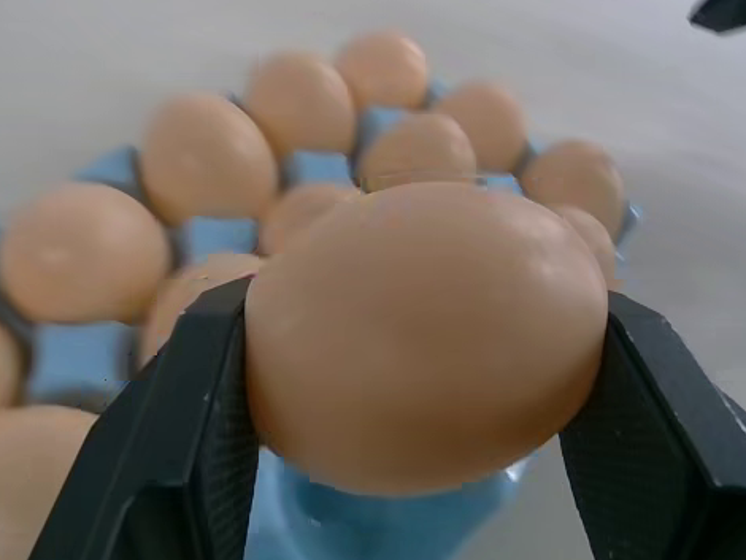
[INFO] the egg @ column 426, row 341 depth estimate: 7.1 centimetres
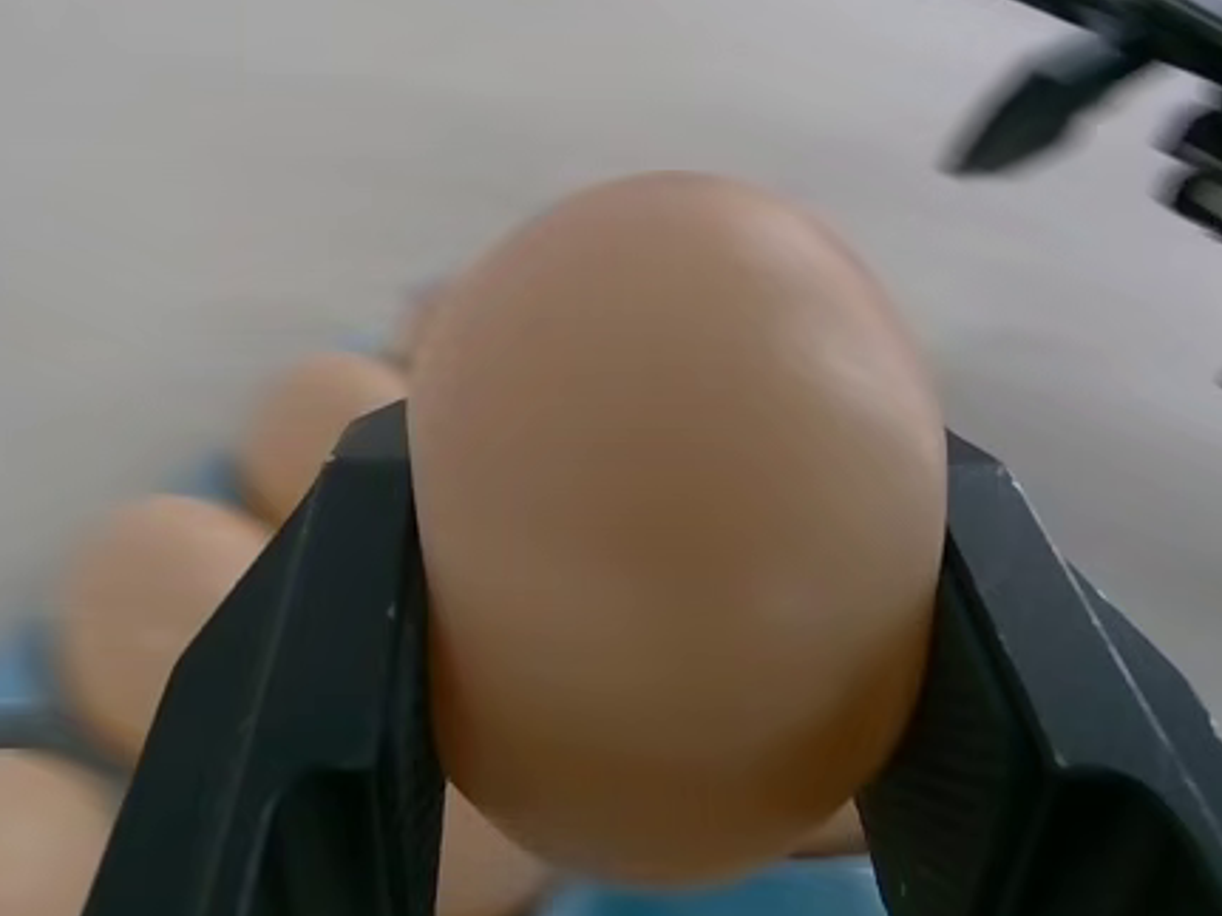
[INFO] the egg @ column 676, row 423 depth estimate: 6.6 centimetres
